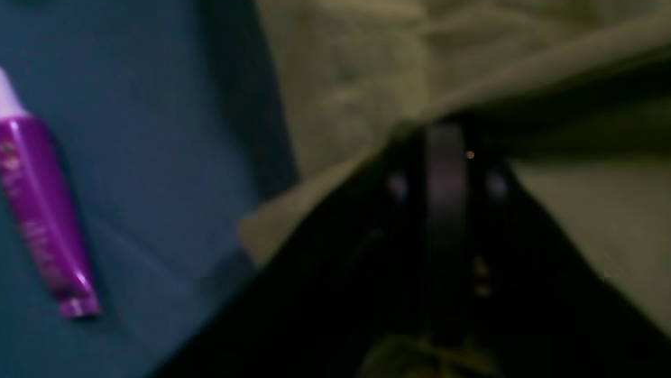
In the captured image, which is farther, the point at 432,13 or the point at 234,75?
the point at 234,75

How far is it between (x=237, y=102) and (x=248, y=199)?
0.029 meters

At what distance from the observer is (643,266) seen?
9.9cm

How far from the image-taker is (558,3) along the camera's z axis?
0.106 meters

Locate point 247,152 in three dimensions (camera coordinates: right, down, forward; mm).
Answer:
(-25, -11, 155)

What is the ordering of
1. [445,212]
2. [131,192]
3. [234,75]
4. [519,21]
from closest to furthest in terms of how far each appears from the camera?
1. [445,212]
2. [519,21]
3. [234,75]
4. [131,192]

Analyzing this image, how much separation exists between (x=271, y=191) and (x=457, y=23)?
0.072 metres

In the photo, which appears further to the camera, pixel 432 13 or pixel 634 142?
pixel 432 13

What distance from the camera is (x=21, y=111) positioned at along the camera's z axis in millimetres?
189

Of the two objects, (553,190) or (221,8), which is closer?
(553,190)

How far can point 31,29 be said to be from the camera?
0.649 ft

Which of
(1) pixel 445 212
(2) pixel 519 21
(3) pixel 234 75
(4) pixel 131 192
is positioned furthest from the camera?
(4) pixel 131 192

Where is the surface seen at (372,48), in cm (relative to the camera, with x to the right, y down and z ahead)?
(0.9, -3.4, 12.2)

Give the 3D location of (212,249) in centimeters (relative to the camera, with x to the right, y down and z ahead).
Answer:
(-3.7, 1.9, 16.6)

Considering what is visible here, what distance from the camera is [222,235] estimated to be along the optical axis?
16.3cm

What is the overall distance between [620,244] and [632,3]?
0.178ft

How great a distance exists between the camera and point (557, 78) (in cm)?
9.9

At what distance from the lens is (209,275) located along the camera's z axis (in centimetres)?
16.7

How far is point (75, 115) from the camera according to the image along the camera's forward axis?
0.626 ft

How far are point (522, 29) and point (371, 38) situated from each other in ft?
0.120

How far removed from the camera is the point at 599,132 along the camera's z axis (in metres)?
0.102

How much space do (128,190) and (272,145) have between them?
60 millimetres

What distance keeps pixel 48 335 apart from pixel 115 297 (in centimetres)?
4.1
